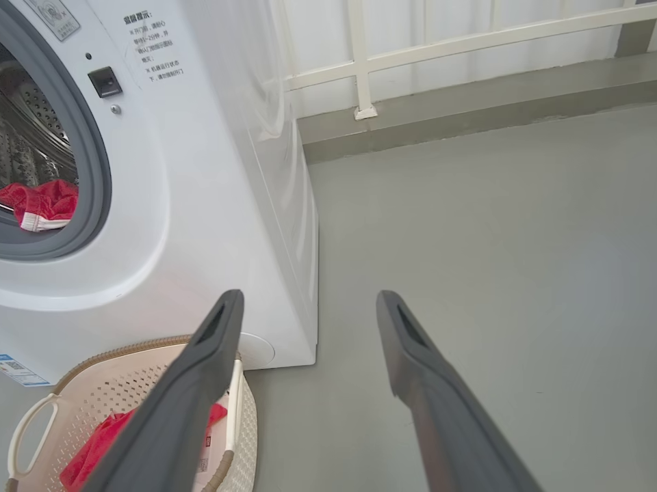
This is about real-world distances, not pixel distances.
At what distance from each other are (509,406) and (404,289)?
0.257 m

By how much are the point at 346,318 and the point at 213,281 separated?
300mm

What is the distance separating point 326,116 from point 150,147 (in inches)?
40.00

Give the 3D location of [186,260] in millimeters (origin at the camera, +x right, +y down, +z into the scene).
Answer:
(-156, 16, 365)

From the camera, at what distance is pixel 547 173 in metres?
0.821

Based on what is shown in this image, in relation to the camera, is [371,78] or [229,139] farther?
[371,78]

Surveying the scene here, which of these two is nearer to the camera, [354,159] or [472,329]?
[472,329]

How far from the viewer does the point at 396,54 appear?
1078 millimetres

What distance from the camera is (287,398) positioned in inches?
20.24

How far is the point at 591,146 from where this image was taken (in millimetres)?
869

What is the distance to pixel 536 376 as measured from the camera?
46.0cm

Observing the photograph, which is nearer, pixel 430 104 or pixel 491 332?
pixel 491 332

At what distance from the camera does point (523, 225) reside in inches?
27.77

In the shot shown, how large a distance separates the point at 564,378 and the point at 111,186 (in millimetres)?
589

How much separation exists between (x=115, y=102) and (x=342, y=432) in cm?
46.3

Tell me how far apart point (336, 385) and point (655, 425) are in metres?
0.382

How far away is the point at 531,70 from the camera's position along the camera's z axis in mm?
1177

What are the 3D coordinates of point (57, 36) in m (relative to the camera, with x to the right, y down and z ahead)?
(-0.207, -0.161, 0.249)

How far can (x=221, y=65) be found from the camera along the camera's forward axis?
28.6cm

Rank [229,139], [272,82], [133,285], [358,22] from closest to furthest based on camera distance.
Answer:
[229,139] < [133,285] < [272,82] < [358,22]

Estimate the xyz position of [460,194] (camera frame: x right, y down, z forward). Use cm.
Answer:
(30.9, -11.9, 83.3)

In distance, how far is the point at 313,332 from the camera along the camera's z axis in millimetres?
538

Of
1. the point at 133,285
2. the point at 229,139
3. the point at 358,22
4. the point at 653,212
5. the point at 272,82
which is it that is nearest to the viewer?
the point at 229,139
